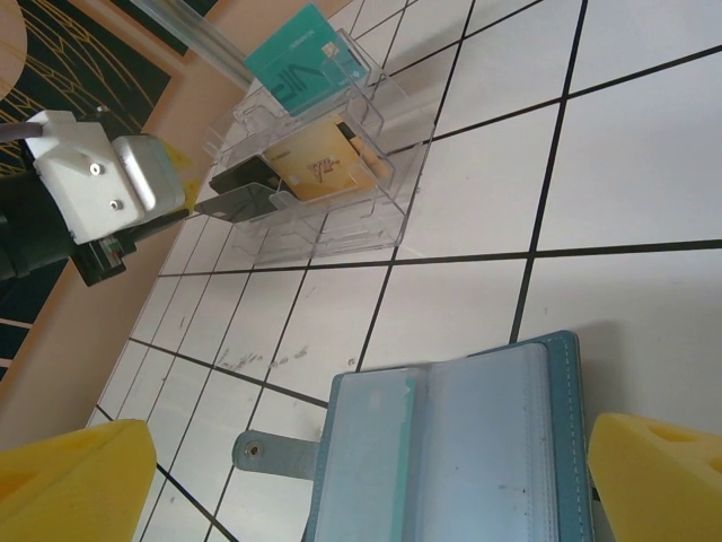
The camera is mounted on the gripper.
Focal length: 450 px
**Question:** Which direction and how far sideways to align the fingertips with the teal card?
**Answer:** 1.9 in left

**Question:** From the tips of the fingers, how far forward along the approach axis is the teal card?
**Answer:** 10.7 in

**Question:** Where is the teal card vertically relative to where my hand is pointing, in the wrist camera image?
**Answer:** 2.5 in up

